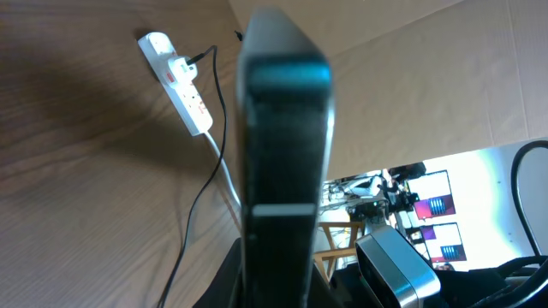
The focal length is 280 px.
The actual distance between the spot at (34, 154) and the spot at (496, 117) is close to 97.4 centimetres.
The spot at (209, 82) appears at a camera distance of 66.4 centimetres.
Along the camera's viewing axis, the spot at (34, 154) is 33.1 centimetres out.
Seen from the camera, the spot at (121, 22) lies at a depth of 48.5 centimetres.
